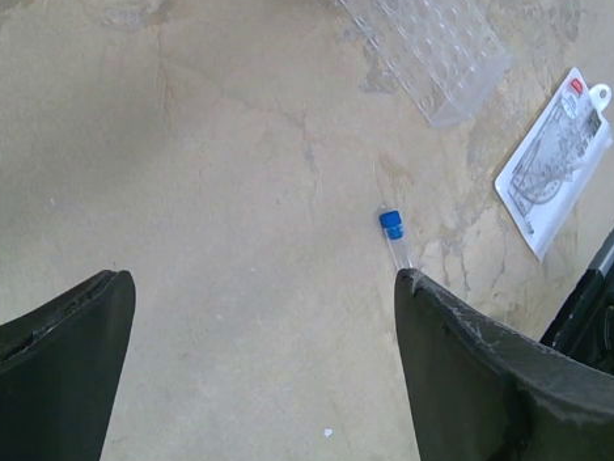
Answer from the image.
I need to center on the loose blue-capped tube at [393, 235]. Shift left or right?
right
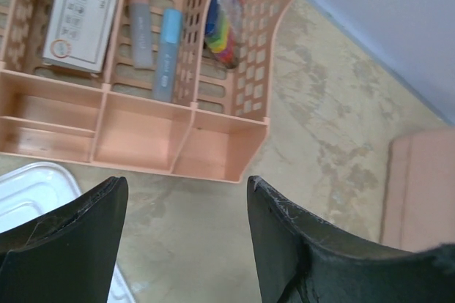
I need to center on the orange divided tray at [143, 135]. Shift left or right?
left
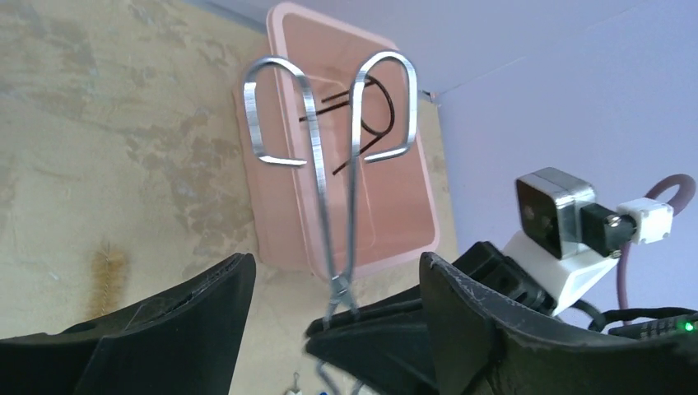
I need to center on the tub at [411, 206]. Shift left or right?
right
